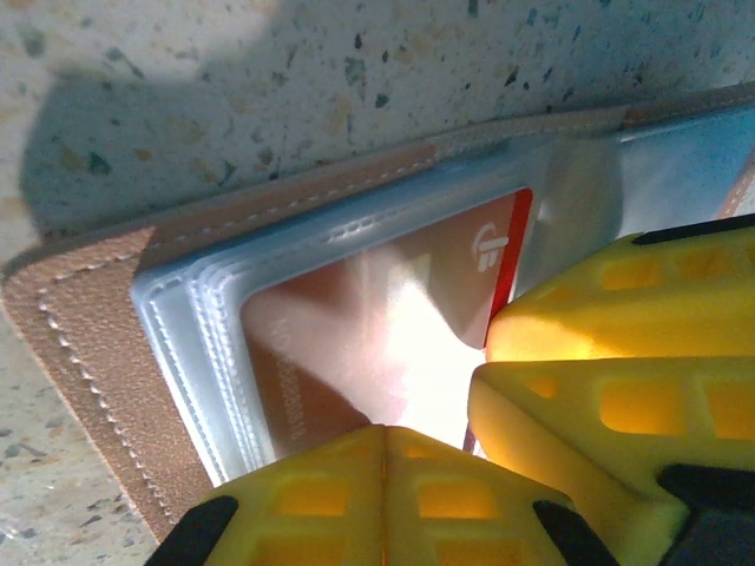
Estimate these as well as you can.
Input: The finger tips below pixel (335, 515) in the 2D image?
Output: no
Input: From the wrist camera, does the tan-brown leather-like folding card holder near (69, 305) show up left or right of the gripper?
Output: left
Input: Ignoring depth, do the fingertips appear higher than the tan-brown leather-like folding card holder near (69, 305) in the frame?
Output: no
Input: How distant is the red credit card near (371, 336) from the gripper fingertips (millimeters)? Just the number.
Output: 31
